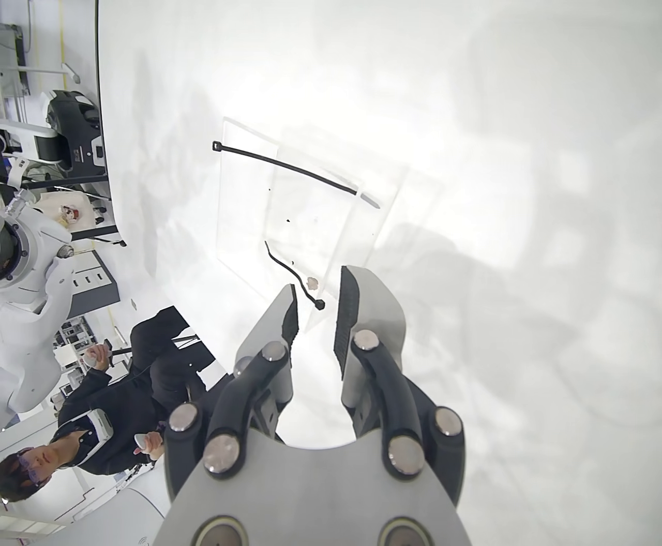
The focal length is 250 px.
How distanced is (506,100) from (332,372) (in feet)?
0.670

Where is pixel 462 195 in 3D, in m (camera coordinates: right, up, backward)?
(0.062, 0.030, -0.111)

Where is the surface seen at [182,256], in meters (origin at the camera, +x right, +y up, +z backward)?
(-0.180, 0.007, -0.311)

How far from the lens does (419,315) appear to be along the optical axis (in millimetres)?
143

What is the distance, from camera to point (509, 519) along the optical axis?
14.7 cm

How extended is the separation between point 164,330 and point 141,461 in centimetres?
59.8

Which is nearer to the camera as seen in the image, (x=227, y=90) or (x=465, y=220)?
(x=465, y=220)

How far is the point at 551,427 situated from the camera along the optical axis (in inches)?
4.58

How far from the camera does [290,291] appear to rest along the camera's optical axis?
11.5 centimetres

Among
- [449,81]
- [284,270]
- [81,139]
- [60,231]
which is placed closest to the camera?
[449,81]

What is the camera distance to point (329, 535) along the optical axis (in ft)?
0.141

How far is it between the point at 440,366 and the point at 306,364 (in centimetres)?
12.1

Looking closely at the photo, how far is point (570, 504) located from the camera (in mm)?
119

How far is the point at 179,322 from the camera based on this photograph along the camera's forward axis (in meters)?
1.098

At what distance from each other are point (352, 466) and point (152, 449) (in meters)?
1.359

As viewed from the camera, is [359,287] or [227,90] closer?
[359,287]

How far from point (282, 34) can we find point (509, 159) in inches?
5.49

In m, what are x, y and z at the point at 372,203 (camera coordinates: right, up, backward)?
(0.026, 0.032, -0.139)

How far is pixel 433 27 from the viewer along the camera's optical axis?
9.6 cm

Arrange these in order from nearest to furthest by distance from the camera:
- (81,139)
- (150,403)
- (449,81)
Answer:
(449,81) < (150,403) < (81,139)

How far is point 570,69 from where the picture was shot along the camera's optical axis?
76 millimetres

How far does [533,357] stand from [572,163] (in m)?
0.086

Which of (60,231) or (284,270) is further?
(60,231)
